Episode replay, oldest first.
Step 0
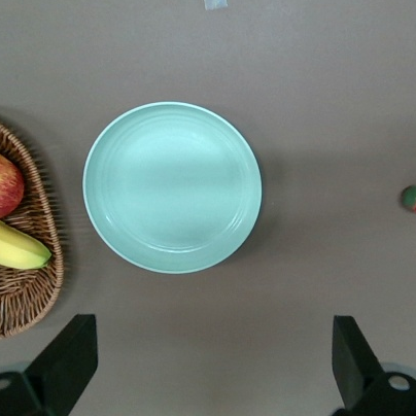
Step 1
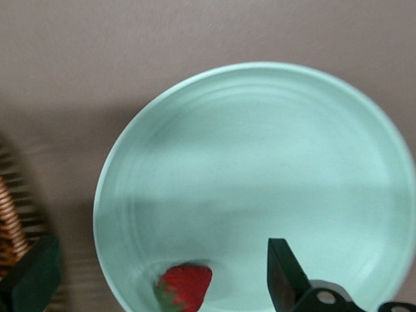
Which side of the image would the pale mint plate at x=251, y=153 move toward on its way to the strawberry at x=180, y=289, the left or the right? left
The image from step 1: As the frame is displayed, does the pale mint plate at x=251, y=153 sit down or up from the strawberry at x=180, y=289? up
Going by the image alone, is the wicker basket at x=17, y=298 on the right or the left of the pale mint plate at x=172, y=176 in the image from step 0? left
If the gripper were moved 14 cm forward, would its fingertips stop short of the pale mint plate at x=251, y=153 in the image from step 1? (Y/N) N
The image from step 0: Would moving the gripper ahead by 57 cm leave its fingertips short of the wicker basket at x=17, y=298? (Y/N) N
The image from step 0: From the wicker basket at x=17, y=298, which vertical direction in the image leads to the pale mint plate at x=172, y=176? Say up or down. up
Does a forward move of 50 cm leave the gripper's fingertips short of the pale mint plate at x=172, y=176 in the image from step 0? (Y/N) N
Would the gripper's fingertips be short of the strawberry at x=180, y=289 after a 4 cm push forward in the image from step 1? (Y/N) Y
